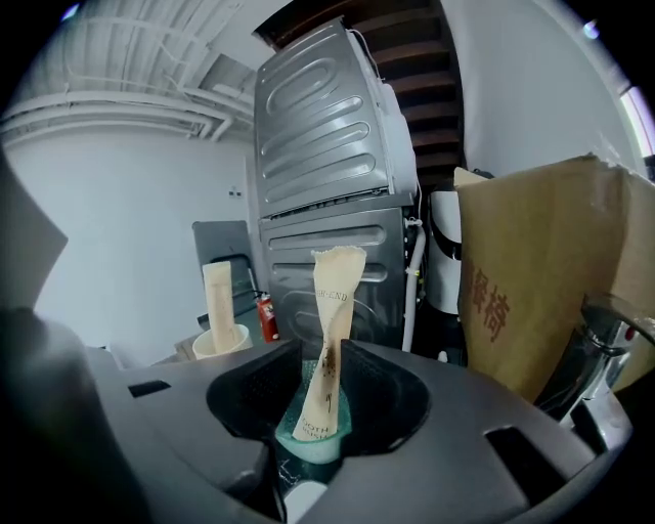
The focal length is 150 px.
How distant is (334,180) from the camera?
382 mm

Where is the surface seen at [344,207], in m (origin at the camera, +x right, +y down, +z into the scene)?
(0.047, -0.139, 0.382)

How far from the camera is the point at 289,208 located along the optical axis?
478 millimetres

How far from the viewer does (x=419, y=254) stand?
35.0 centimetres

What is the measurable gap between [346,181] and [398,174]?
0.13 m

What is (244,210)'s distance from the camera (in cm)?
189.1

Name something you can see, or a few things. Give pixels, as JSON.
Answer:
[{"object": "wrapped toothbrush", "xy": [329, 338]}, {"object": "green cup", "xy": [313, 436]}]

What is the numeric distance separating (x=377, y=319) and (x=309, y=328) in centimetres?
25.7

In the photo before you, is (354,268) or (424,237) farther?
(424,237)

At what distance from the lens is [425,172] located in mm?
1493

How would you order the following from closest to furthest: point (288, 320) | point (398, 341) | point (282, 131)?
1. point (398, 341)
2. point (282, 131)
3. point (288, 320)

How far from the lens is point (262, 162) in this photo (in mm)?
501

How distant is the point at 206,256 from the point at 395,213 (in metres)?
1.70

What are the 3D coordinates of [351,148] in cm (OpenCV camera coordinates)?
(6.5, -28.6, 34.0)

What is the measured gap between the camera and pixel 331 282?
0.363 ft

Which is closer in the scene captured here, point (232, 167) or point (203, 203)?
point (203, 203)

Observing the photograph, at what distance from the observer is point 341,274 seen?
0.11m

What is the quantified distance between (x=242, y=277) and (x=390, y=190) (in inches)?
70.57
